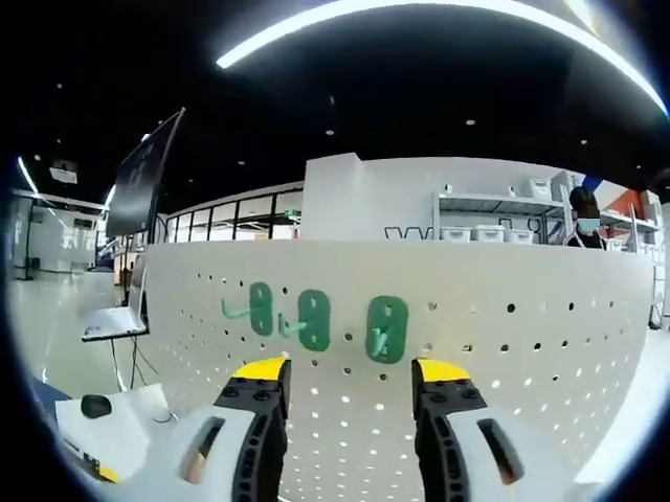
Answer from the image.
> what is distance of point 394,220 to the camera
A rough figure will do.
about 259 centimetres
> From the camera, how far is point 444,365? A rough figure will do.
about 9 centimetres
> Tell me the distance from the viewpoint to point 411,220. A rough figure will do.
about 252 centimetres
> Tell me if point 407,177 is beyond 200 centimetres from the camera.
yes
